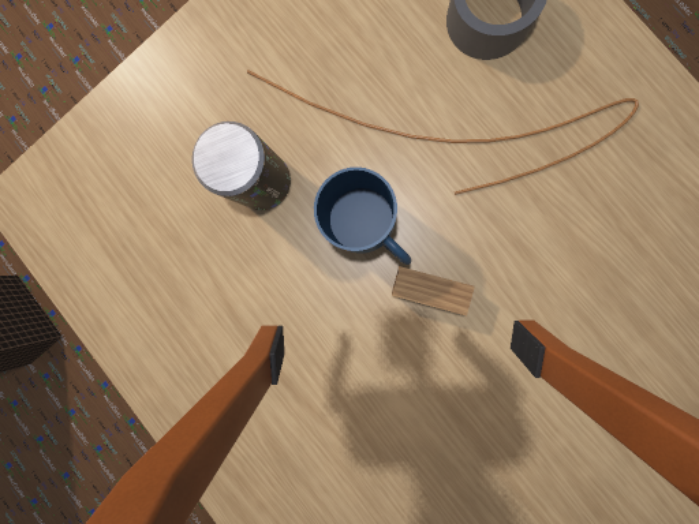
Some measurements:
Q: Is the can located at <240, 167> or is the mug located at <358, 212> the farther one from the camera?
A: The mug
Q: I want to know how far the block located at <433, 291> is from the camera. (in centimeters)
A: Roughly 42.0 cm
Q: From the surface at <475, 269>, how far is the can located at <240, 167> (centimeters)?
A: Roughly 28.9 cm
Q: How far off is the surface at <673, 336> from whoever took this picture (centimeters)?
A: Roughly 42.4 cm
Q: Is the surface at <475, 269> in excess of 20 cm from the lens?
A: Yes
Q: How far back from the lens is the surface at <316, 232> (centimeters)?
A: Roughly 46.5 cm
